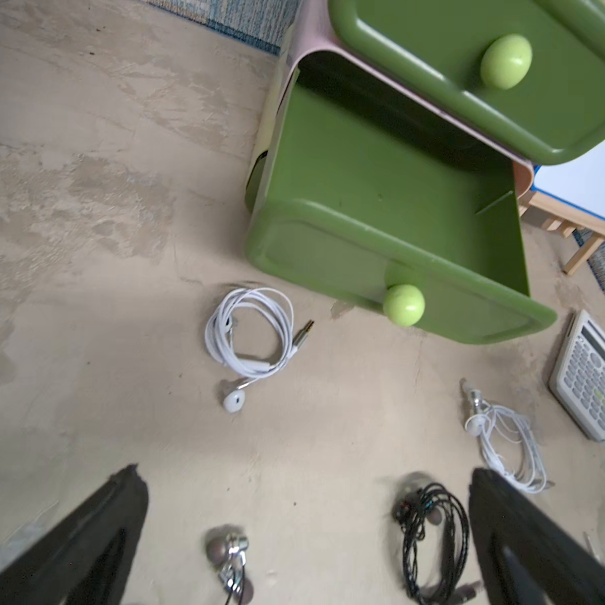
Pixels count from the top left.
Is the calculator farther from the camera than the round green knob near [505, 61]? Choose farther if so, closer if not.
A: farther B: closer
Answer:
A
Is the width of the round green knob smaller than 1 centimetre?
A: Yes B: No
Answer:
B
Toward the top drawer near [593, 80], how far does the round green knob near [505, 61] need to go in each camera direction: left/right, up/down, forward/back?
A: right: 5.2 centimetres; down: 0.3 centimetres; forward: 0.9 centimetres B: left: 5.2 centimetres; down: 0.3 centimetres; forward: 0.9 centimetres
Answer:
A
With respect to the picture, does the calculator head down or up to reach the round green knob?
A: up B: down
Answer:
A
